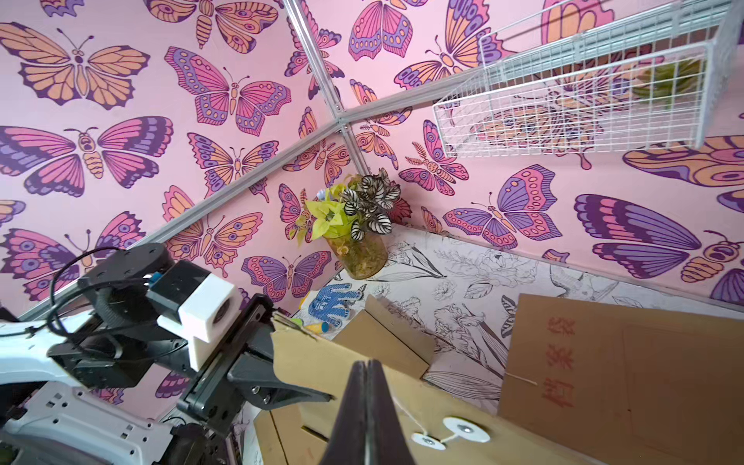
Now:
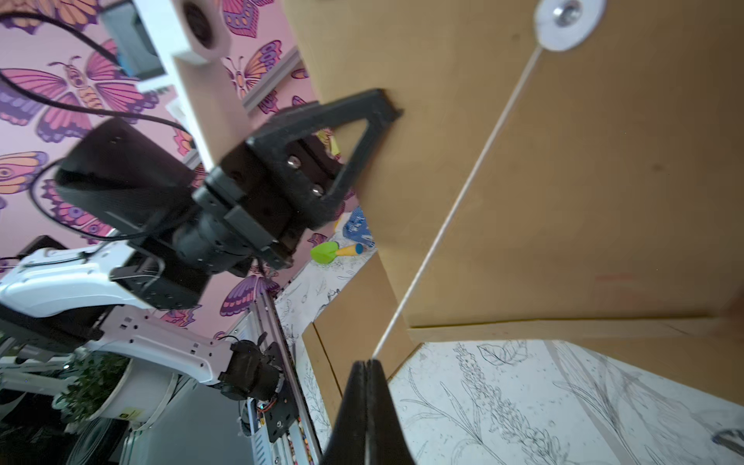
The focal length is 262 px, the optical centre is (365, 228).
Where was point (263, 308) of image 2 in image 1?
hidden
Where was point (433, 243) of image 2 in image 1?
moved
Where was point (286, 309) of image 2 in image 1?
hidden
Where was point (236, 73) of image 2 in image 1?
[236, 159]
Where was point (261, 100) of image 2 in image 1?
[252, 184]
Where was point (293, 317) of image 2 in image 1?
hidden
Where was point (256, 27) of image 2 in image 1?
[260, 129]
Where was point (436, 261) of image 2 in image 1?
moved
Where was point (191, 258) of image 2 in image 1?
moved
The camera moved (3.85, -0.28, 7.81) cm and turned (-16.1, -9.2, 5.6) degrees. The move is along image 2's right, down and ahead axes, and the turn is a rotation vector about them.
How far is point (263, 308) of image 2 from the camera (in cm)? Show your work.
Match in image 1: hidden, so can't triangulate
Estimated depth ≈ 78.9 cm
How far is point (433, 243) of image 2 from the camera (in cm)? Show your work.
Match in image 1: it moved, so can't triangulate
Estimated depth ≈ 19.1 cm
